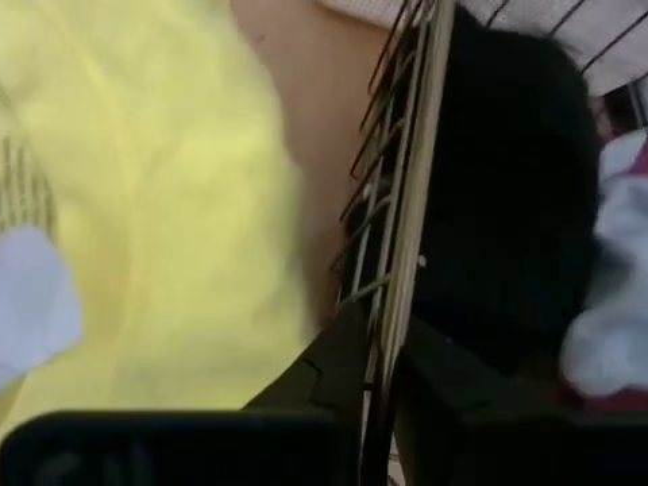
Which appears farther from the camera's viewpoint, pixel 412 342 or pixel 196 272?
pixel 196 272

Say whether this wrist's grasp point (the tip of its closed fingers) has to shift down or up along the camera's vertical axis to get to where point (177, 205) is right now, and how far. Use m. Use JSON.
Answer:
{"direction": "up", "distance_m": 0.030}

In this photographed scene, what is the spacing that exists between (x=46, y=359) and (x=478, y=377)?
4.10 inches

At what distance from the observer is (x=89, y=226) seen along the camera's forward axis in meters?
0.117

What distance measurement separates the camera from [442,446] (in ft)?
0.204

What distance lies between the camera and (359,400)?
2.39 inches

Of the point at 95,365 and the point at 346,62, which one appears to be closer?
the point at 95,365

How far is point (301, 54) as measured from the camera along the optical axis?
0.772ft

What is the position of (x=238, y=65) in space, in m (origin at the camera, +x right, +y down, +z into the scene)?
(-0.028, -0.057, 0.140)

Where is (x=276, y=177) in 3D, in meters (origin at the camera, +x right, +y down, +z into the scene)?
(-0.015, -0.021, 0.141)

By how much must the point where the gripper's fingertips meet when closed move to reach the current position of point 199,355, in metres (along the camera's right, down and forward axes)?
(-0.047, 0.013, 0.015)

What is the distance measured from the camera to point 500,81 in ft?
0.564

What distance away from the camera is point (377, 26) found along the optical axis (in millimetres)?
262

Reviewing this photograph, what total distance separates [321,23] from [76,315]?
207 millimetres

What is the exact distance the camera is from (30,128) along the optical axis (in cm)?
10.8

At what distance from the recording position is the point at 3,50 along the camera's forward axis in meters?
0.103

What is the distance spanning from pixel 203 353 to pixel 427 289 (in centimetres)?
7.4

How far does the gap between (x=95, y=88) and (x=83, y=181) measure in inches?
0.97

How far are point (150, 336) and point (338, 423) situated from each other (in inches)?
3.84

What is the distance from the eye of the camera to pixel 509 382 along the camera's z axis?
0.212 ft

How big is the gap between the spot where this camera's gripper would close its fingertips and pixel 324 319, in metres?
0.091

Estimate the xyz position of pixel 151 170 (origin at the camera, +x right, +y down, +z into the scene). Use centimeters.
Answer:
(-4.8, -2.0, 12.2)

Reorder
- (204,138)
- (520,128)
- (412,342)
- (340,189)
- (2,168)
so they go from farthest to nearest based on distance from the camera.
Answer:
1. (340,189)
2. (520,128)
3. (204,138)
4. (2,168)
5. (412,342)

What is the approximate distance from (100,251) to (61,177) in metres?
0.022

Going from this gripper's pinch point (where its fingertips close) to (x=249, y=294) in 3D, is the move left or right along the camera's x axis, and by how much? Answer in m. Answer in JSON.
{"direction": "left", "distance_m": 0.034}

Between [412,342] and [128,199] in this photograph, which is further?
[128,199]

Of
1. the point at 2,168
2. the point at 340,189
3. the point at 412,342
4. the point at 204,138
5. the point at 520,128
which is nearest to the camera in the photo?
the point at 412,342
